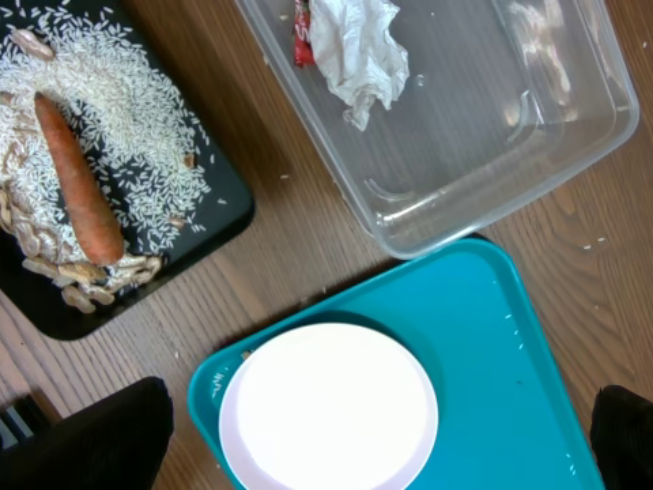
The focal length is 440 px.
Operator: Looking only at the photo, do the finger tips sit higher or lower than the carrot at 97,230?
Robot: lower
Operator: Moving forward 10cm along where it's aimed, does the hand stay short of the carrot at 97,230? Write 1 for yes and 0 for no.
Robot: 1
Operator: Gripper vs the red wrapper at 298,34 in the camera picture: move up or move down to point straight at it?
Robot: up
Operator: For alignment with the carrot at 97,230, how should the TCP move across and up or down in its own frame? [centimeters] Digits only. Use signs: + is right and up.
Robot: (-20.5, -5.6)
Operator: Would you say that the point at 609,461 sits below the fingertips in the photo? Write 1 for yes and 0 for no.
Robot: 1
